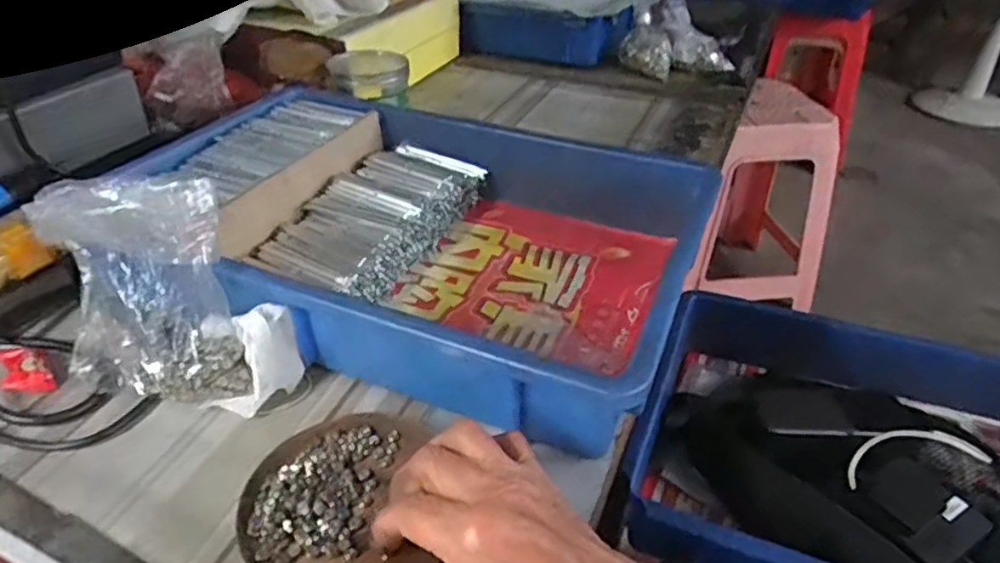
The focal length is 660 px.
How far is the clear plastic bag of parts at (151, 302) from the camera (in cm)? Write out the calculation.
Endpoints: (23, 213), (217, 213)
True size: about 12.1 cm
Size in the image = 217 - 23 = 194 px
Depth = focal length * true size / size in the image = 660 * 12.1 / 194 = 41.2 cm
